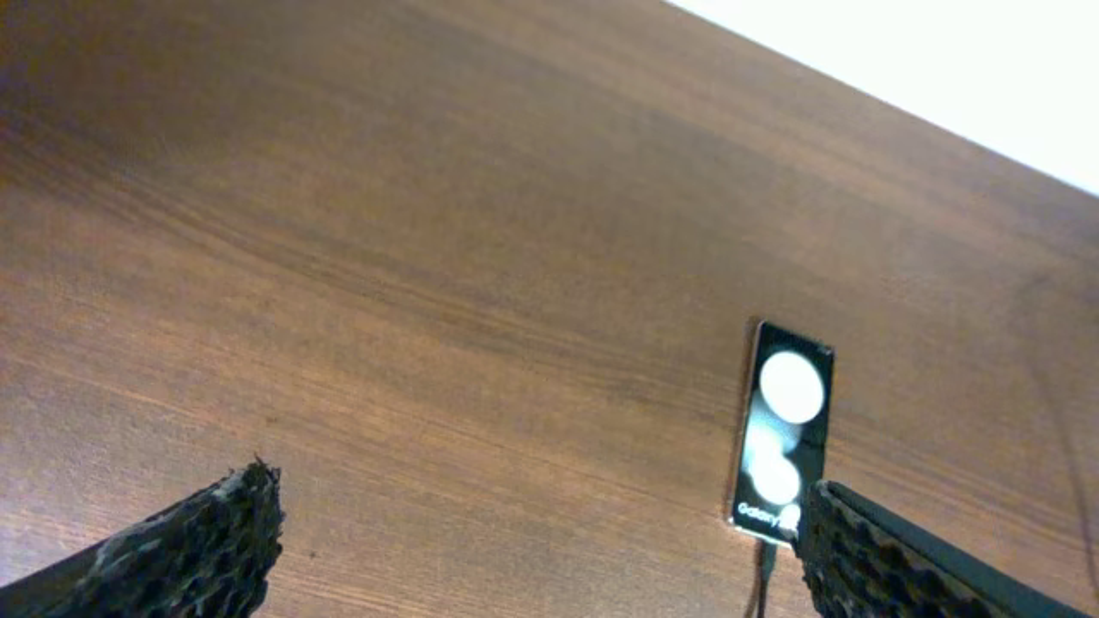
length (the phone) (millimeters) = 166
